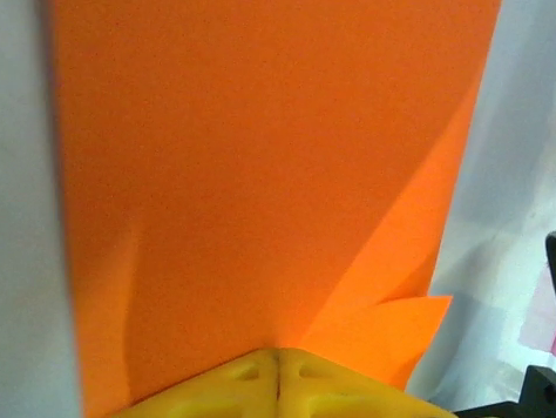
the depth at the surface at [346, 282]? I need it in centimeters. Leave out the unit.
10.6
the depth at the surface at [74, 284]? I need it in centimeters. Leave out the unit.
5.9
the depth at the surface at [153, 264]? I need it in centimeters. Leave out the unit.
6.6
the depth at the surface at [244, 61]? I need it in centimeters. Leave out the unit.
6.7
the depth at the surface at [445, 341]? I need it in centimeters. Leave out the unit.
17.3
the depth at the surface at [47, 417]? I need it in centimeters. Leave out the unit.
6.2
